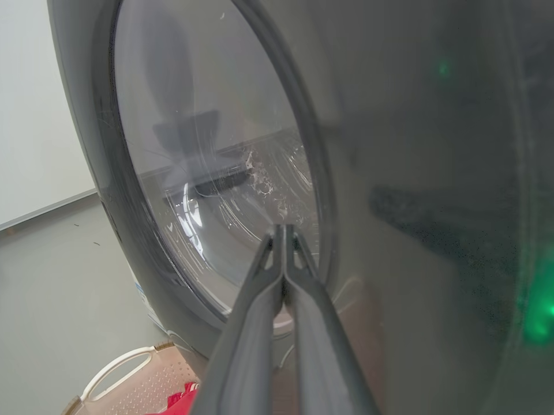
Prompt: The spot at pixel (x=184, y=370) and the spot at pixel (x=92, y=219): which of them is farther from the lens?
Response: spot at pixel (x=92, y=219)

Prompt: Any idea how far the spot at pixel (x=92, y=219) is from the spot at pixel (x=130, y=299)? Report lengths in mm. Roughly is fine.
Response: 412

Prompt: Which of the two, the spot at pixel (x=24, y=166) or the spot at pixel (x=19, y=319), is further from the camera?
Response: spot at pixel (x=24, y=166)

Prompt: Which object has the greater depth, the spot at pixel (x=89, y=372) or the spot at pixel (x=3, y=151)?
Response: spot at pixel (x=3, y=151)

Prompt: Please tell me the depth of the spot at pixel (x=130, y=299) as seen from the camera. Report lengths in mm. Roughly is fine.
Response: 664

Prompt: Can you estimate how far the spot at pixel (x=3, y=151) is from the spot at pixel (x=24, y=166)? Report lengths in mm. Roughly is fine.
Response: 72

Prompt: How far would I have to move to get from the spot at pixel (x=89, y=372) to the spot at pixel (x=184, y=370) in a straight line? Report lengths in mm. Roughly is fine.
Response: 214

